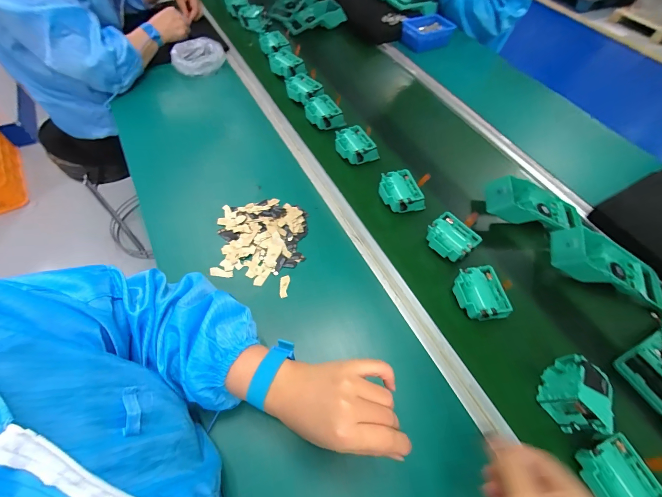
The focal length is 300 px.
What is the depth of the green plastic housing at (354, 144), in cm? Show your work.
Endpoints: (336, 151), (373, 140)
Actual size: about 7.9 cm
Size in pixels = sqrt((373 - 336)^2 + (151 - 140)^2) = 39 px
Distance from the camera = focal length * actual size / size in pixels = 300 * 7.9 / 39 = 60.8 cm
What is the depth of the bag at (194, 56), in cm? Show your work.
Endpoints: (170, 56), (226, 56)
Actual size: about 13.7 cm
Size in pixels = 226 - 170 = 56 px
Distance from the camera = focal length * actual size / size in pixels = 300 * 13.7 / 56 = 73.4 cm
